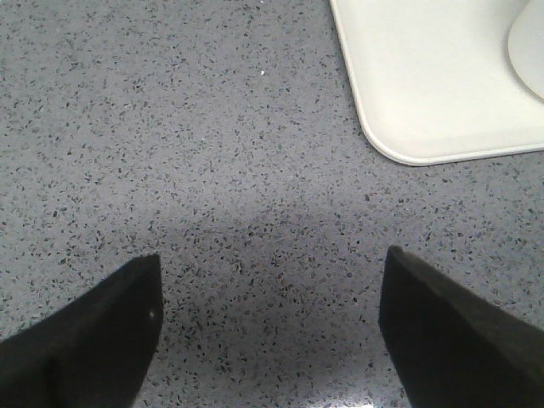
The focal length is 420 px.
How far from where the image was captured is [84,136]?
0.26 m

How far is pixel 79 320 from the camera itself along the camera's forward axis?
0.08 m

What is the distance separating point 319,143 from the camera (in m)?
0.26

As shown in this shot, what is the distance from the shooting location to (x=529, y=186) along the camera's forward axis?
0.851 feet

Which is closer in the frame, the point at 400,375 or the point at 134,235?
the point at 400,375

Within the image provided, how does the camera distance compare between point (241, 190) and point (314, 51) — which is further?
point (314, 51)

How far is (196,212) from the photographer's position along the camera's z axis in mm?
242

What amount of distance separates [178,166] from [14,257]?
100 mm

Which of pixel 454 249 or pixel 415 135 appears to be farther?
pixel 415 135

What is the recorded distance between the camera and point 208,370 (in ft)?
0.70

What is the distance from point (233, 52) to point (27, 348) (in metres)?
0.24

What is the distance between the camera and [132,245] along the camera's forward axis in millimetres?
233

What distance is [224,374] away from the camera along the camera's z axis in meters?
0.21

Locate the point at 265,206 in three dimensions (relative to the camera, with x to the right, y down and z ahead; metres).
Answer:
(-0.004, 0.013, 0.246)

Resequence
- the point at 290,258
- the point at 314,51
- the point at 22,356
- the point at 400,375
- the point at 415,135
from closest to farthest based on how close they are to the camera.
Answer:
the point at 22,356
the point at 400,375
the point at 290,258
the point at 415,135
the point at 314,51

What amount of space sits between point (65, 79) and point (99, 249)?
11.5cm

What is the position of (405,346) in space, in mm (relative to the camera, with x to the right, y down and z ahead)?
(31, 38, 98)

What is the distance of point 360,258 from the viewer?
0.24m

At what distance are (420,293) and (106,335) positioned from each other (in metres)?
0.07

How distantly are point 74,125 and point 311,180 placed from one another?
0.15 meters

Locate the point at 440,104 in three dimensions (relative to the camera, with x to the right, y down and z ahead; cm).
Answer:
(11.0, -5.3, 27.6)

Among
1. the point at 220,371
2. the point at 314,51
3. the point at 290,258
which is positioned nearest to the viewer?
the point at 220,371

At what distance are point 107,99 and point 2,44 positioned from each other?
83mm
